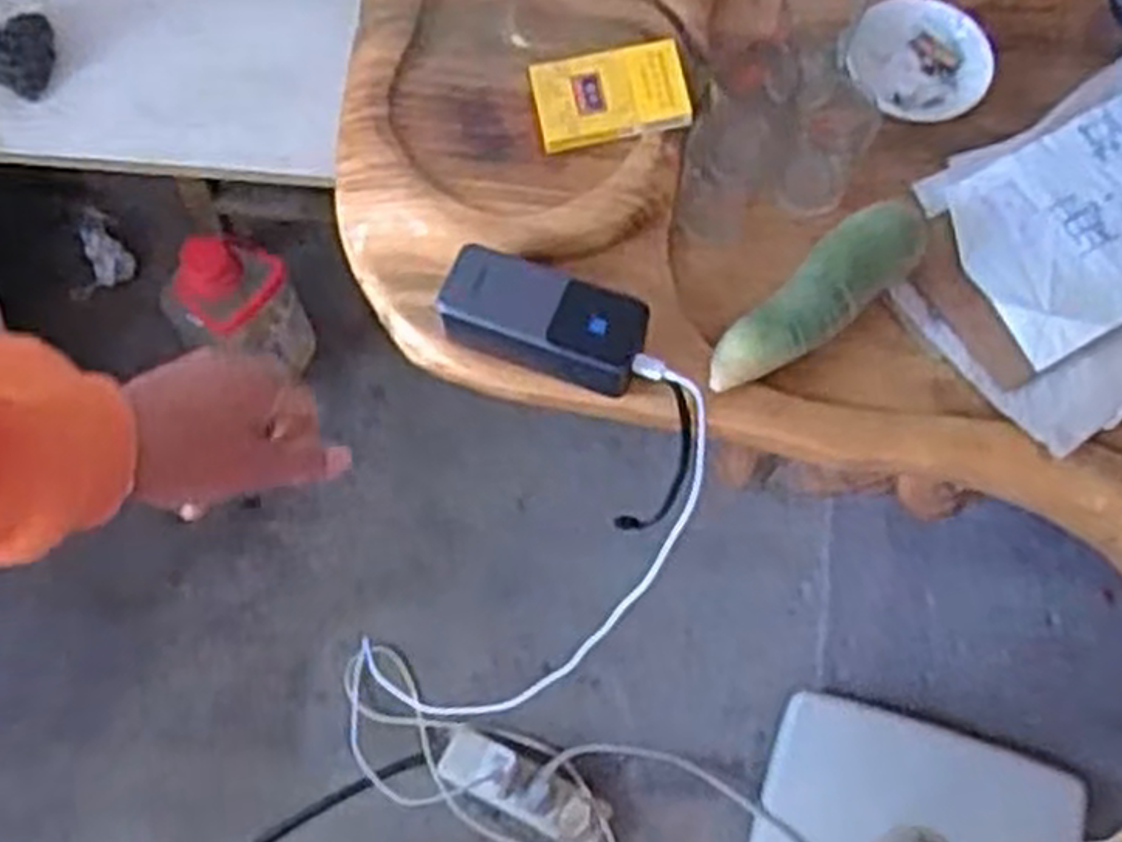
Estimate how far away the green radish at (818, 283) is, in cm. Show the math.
Endpoints: (709, 389), (922, 208)
Real size ≈ 18.6 cm
Size in pixels = sqrt((922 - 709)^2 + (389 - 208)^2) = 280 px
Focal length ≈ 1210 px
Distance = focal length * real size / size in pixels = 1210 * 18.6 / 280 = 80.4 cm
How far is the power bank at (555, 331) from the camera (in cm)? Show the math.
Endpoints: (443, 280), (643, 352)
Real size ≈ 13.8 cm
Size in pixels = sqrt((643 - 443)^2 + (352 - 280)^2) = 213 px
Distance = focal length * real size / size in pixels = 1210 * 13.8 / 213 = 78.4 cm
